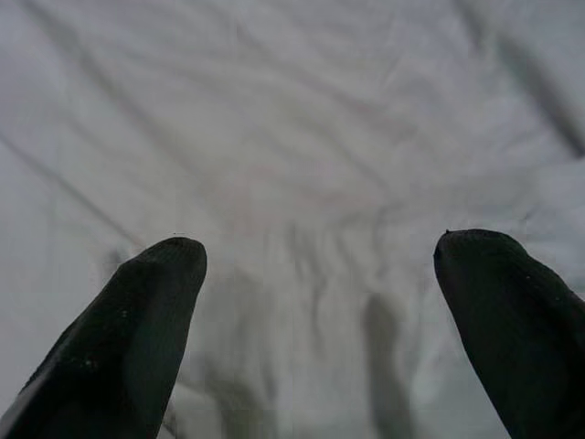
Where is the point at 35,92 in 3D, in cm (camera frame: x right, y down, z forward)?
(-15.5, -7.5, 21.8)

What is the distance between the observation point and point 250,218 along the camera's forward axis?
0.198 meters

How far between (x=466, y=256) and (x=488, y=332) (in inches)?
0.69

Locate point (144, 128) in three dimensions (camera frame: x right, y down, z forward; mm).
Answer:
(-89, -54, 218)

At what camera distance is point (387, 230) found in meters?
0.202

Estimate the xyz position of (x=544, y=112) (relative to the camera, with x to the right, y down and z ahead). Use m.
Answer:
(0.176, -0.076, 0.260)

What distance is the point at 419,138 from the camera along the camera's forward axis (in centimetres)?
24.3

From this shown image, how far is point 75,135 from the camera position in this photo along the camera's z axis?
209 mm

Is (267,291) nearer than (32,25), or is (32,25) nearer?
(267,291)

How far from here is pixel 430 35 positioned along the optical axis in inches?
11.33

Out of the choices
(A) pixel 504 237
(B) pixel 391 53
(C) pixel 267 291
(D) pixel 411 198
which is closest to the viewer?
(A) pixel 504 237

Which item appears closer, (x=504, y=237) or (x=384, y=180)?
(x=504, y=237)

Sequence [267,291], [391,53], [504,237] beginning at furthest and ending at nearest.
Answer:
[391,53] → [267,291] → [504,237]

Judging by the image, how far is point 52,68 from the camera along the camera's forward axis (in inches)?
8.98

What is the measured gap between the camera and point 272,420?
0.499 ft

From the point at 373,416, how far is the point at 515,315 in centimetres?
11.0

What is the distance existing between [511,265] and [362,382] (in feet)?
0.351

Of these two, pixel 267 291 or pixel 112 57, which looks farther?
pixel 112 57

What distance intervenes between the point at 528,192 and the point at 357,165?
104 mm

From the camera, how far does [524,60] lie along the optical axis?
10.97 inches

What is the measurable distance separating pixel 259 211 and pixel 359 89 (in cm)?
12.1

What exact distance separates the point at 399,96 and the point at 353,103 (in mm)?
35

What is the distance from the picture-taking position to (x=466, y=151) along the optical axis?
0.793 ft
